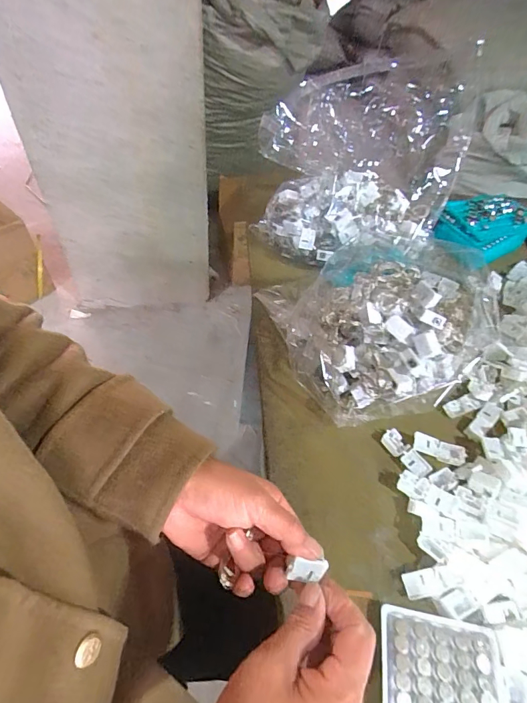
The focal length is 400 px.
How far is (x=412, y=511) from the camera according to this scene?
0.373 m

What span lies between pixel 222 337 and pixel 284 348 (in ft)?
2.812

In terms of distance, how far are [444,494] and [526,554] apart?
2.93 inches

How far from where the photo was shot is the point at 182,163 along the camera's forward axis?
3.288 feet

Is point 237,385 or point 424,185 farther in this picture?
point 237,385

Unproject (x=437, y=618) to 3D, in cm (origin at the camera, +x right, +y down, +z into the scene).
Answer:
(14.2, 21.8, 32.5)

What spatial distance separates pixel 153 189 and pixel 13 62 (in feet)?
1.171

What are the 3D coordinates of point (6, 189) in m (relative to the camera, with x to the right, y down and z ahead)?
(-1.057, -0.664, 1.638)

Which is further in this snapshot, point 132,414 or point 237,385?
point 237,385

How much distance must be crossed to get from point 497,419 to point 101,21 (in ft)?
3.045

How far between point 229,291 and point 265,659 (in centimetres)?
132.3

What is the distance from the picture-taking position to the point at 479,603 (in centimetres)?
33.3

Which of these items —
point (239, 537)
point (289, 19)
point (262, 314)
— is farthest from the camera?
point (289, 19)

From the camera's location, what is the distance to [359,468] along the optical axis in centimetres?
40.6

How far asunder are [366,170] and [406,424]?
313 mm

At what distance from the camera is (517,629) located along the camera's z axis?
12.30 inches

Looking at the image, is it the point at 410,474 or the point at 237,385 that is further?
the point at 237,385

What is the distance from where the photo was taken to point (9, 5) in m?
0.715

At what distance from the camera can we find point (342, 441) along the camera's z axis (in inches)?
16.64

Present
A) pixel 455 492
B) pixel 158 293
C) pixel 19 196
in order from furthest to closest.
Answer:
1. pixel 19 196
2. pixel 158 293
3. pixel 455 492

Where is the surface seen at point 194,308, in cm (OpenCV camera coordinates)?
(-23.8, -15.0, 138.5)

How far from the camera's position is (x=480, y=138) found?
1.433 m

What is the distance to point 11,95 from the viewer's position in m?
0.809
